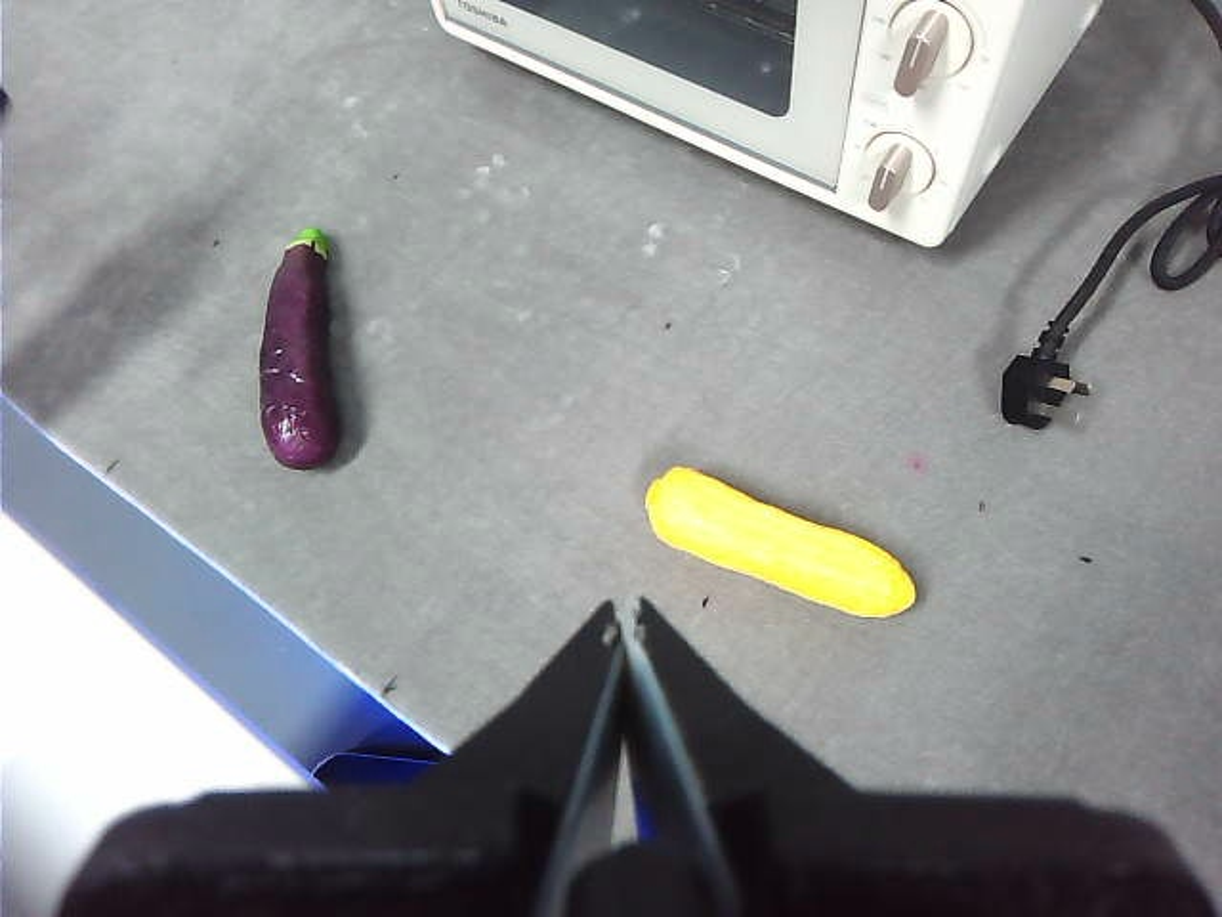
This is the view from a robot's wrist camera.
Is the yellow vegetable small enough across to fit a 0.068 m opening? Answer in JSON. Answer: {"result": true}
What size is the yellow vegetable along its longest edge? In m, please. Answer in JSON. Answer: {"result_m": 0.135}
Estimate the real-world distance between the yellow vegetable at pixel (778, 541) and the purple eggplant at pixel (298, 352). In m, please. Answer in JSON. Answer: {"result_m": 0.277}
